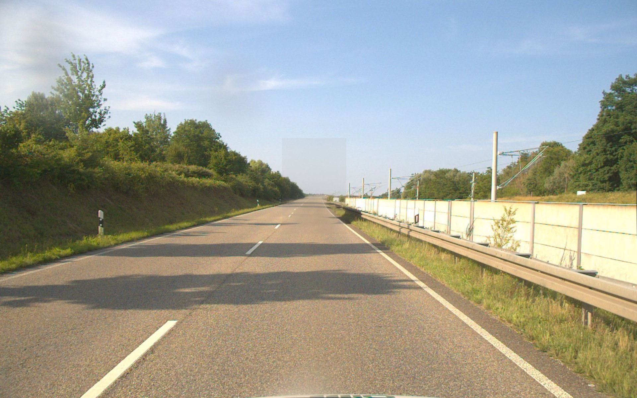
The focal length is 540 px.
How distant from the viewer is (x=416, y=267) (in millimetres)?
11988

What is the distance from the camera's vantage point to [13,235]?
15.7 m

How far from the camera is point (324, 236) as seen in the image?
70.0 ft

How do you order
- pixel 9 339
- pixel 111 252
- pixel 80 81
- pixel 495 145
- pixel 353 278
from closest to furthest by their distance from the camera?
pixel 9 339, pixel 353 278, pixel 111 252, pixel 80 81, pixel 495 145

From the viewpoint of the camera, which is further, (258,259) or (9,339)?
(258,259)

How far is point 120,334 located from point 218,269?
547 centimetres

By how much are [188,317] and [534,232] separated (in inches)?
1000

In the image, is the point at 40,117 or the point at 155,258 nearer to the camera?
the point at 155,258

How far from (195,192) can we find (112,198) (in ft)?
77.2

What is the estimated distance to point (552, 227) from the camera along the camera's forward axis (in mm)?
26577

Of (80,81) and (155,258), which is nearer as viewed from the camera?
(155,258)

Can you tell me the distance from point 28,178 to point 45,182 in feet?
9.17

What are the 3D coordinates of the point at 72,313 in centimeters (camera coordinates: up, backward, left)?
(-145, -691, 325)

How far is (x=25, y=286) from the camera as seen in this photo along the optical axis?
29.0 ft

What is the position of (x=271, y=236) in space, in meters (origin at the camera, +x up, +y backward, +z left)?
(-1.51, -20.56, 2.02)

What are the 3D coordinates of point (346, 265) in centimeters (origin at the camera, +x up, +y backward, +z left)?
(-152, -1228, -53)

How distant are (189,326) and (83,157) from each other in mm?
21513

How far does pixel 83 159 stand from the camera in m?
25.1

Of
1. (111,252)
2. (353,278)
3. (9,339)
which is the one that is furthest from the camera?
(111,252)

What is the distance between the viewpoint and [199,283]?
948cm

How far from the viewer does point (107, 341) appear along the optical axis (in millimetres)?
5607

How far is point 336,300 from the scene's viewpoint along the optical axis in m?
8.09

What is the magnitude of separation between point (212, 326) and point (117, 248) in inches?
382
